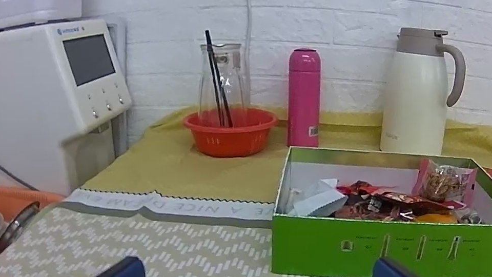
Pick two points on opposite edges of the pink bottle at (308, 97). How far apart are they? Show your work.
Physical span ~ 6.3 cm
Opposite edges: (288, 97), (320, 97)
Apparent span = 320 - 288 = 32 px
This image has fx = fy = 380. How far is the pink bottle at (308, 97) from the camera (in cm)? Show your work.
Distance from the camera = focal length * physical span / apparent span = 380 * 6.3 / 32 = 74.8 cm
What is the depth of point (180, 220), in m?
0.482
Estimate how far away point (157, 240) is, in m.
0.436
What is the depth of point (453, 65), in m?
0.743
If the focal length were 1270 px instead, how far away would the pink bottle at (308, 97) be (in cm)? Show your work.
Distance from the camera = focal length * physical span / apparent span = 1270 * 6.3 / 32 = 250.0 cm
